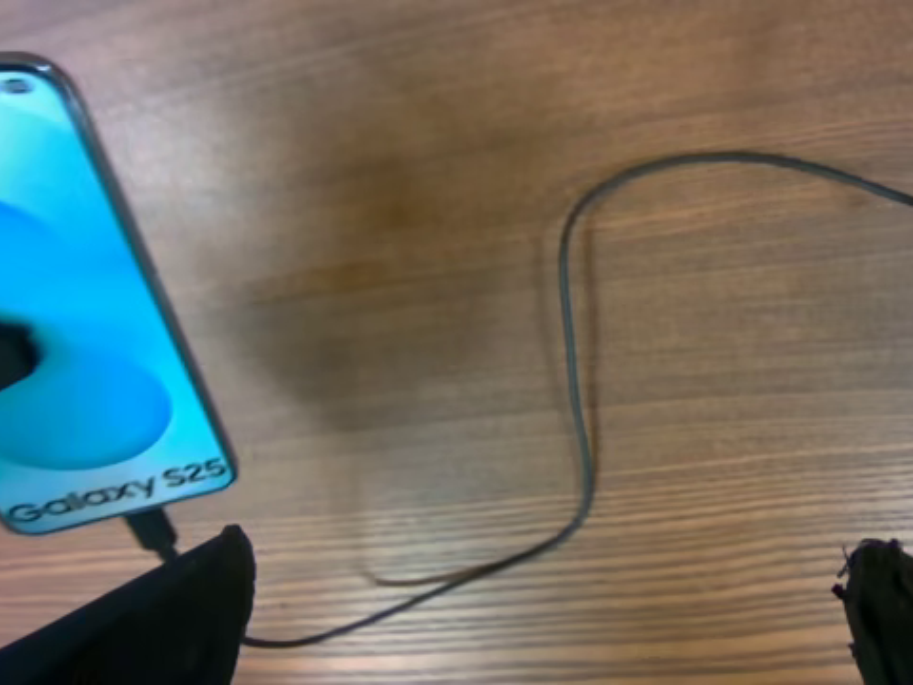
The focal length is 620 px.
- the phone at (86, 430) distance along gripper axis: 3 in
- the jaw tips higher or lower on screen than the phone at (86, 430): lower
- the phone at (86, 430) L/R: left
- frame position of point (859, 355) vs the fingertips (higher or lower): higher
